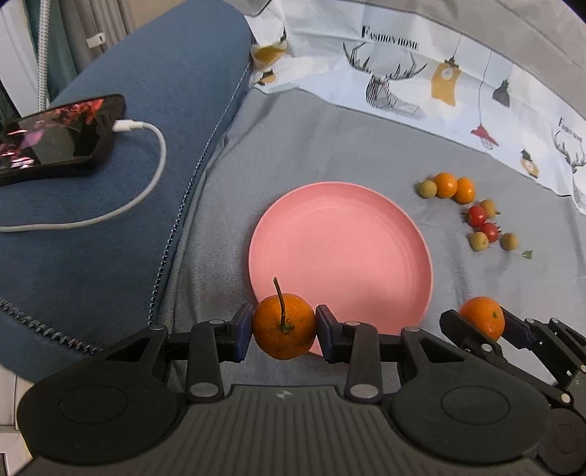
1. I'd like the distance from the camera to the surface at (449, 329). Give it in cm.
15.6
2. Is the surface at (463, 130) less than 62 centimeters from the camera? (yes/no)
yes
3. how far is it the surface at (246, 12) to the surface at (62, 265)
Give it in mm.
489
